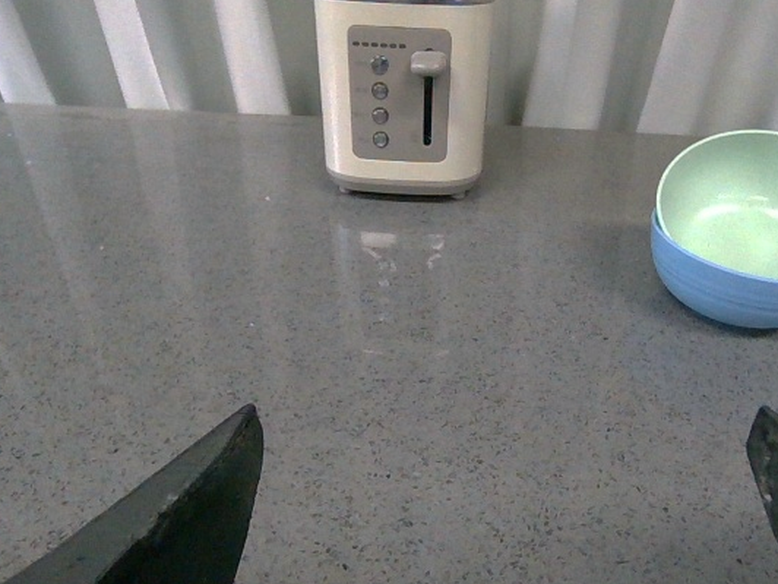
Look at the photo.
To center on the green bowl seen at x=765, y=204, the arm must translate right.
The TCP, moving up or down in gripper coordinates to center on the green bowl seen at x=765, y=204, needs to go 7.9 cm down.
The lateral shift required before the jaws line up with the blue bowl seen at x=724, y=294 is 16.1 cm right.
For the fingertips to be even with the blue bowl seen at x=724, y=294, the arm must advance 23.0 cm.
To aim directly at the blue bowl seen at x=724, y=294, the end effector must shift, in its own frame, down.
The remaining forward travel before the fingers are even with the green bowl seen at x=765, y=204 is 32.5 cm.
